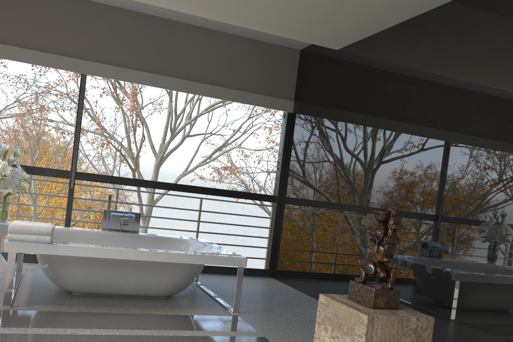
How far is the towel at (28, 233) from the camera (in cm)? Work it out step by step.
Endpoints: (7, 229), (53, 233)
True size ≈ 35.8 cm
Size in pixels = √((53 − 7)² + (233 − 229)²) = 46 px
Focal length ≈ 490 px
Distance = focal length × true size ÷ size in pixels = 490 × 35.8 ÷ 46 = 381.3 cm
